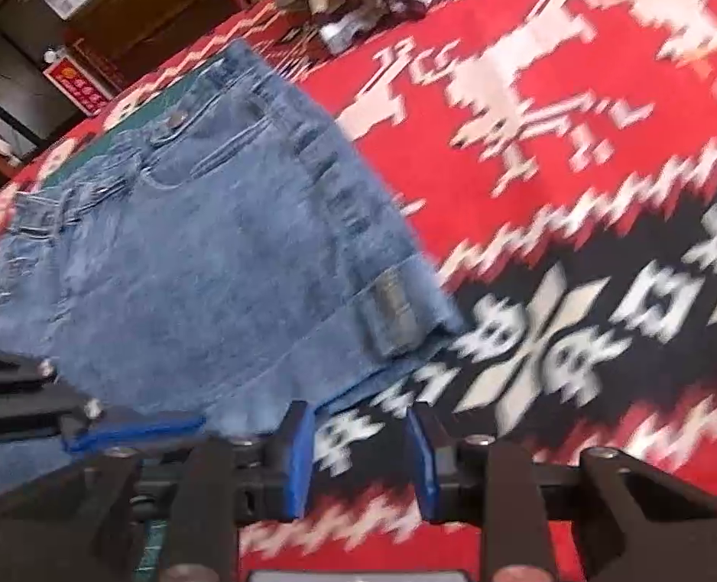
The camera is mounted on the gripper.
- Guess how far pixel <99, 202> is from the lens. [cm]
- 41.4 cm
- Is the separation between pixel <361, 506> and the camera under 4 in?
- no
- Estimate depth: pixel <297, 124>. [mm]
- 326 mm
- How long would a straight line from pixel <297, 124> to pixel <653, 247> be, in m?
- 0.218 m
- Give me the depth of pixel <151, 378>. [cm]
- 27.4 cm
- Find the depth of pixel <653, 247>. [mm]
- 184 mm
